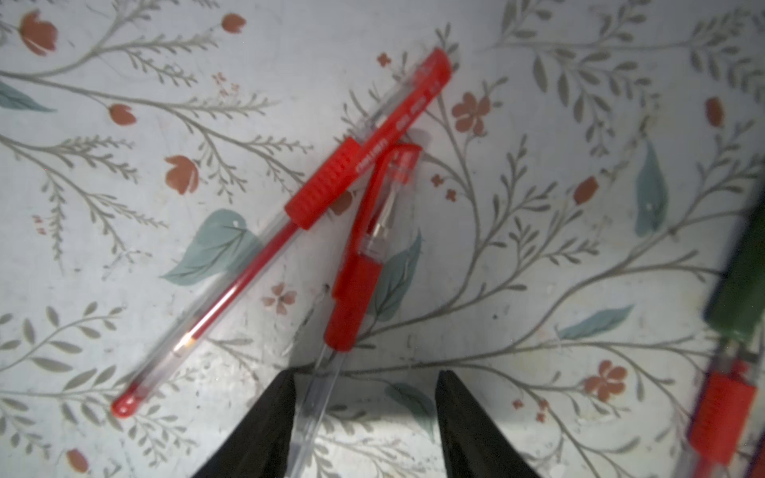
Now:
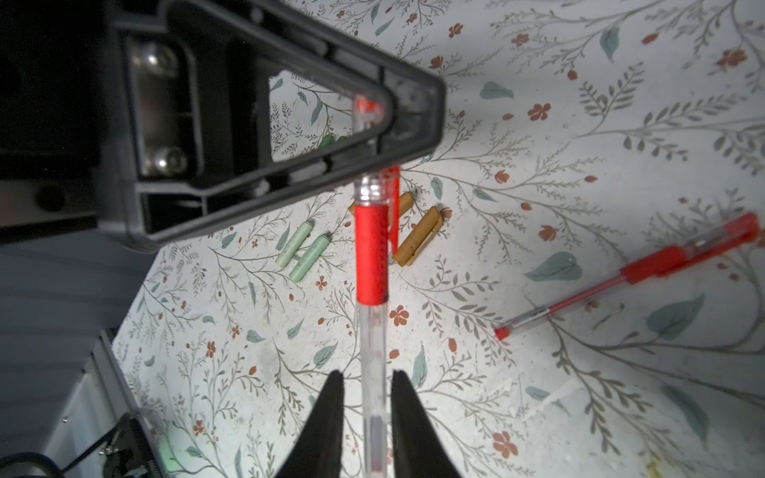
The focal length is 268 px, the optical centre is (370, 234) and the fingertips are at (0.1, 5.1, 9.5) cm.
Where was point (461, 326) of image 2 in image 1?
[80, 421]
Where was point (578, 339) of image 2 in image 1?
[279, 366]
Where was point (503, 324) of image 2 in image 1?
[132, 385]
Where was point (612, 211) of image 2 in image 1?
[285, 102]
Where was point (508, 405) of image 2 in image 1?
out of view
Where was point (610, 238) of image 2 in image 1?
[290, 161]
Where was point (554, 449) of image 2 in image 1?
out of view
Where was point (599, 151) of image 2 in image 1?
out of view
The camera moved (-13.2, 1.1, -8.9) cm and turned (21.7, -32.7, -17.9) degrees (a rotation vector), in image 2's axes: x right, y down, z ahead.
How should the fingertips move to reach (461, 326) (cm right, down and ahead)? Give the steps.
Match in image 1: (80, 421)
Lens distortion: small
Without the rotation = (80, 421) rotated by (-21.7, 32.7, 17.9) degrees = (222, 421)
Disparity in x = 222 - 461 = -239 px
Pixels from centre = 222 - 370 = -148 px
Depth = (focal length × move right - pixels from centre × move ahead) / disparity = (268 × (-13.2) - (-148) × (-8.9)) / (-239) = (-3537.6 - 1317.2) / (-239) = -4854.8 / (-239) = 20.3 cm
Right of the camera ≈ 6.9 cm
Down from the camera ≈ 6.5 cm
Offset = (right, down, depth) - fingertips = (6.9, 6.5, 20.3) - (0.1, 5.1, 9.5) = (6.8, 1.4, 10.8) cm
Would closing now pinch that exact spot? no
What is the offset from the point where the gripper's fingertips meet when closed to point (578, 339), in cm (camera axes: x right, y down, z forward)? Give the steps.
Match in image 1: (279, 366)
Lens distortion: small
Without the rotation = (279, 366) rotated by (-21.7, 32.7, 17.9) degrees = (370, 489)
Disparity in x = 370 - 578 = -208 px
Pixels from centre = 370 - 370 = 0 px
Depth = (focal length × move right - pixels from centre × move ahead) / disparity = (268 × (-13.2) - 0 × (-8.9)) / (-208) = (-3537.6 - 0) / (-208) = -3537.6 / (-208) = 17.0 cm
Right of the camera ≈ 13.3 cm
Down from the camera ≈ 6.3 cm
Offset = (right, down, depth) - fingertips = (13.3, 6.3, 17.0) - (0.1, 5.1, 9.5) = (13.2, 1.2, 7.5) cm
Would closing now pinch that exact spot? no
